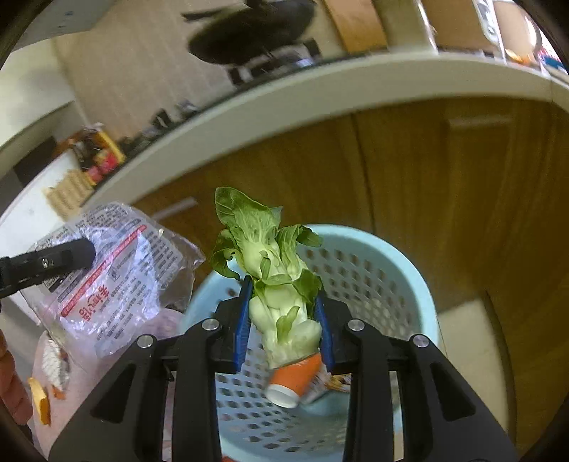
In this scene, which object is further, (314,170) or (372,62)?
(314,170)

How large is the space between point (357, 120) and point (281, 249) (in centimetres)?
18.8

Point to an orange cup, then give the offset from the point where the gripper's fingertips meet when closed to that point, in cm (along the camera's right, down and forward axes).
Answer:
[292, 379], offset (1.2, 19.0, 15.1)

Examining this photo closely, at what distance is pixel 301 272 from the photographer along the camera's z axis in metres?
0.113

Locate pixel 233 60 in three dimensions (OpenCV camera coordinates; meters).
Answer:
(-0.111, -0.378, 0.366)

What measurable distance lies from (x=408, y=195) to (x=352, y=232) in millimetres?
132

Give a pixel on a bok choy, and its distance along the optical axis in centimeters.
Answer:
[274, 284], 10.3 centimeters

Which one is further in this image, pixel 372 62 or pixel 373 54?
pixel 373 54

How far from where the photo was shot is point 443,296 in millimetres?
517

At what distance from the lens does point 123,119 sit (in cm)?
69.6

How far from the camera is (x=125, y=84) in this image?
580mm

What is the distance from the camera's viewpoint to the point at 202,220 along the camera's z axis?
0.331m

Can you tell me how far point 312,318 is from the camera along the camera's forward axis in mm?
98

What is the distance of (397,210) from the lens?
1.019 ft

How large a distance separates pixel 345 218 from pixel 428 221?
16.1 centimetres

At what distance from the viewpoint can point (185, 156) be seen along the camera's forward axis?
0.769ft

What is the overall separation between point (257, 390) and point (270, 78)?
0.460 m

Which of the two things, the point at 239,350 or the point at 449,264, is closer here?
the point at 239,350

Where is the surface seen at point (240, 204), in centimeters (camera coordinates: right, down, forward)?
(-2.7, -1.7, 13.8)
